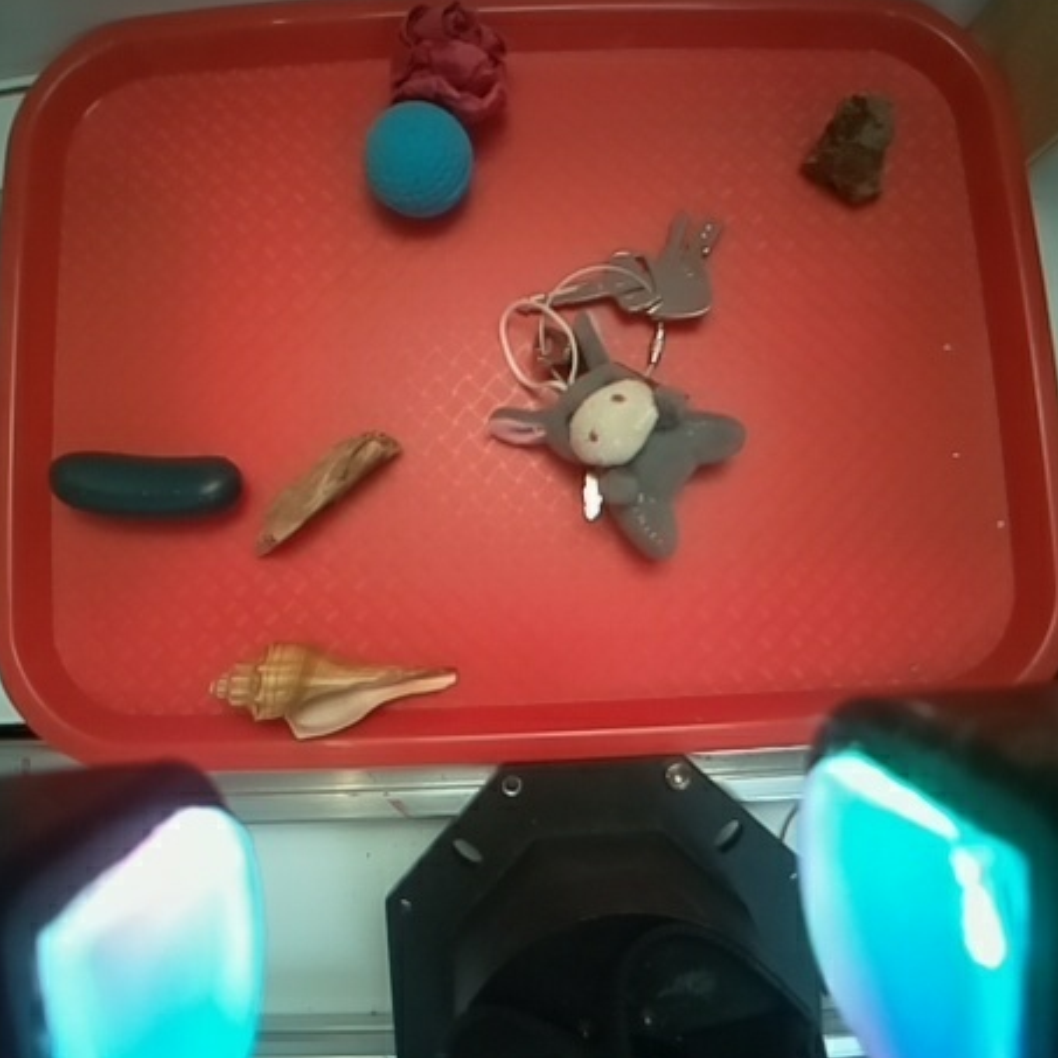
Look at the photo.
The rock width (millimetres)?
roughly 29 millimetres
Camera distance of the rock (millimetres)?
The rock sits about 290 millimetres away.
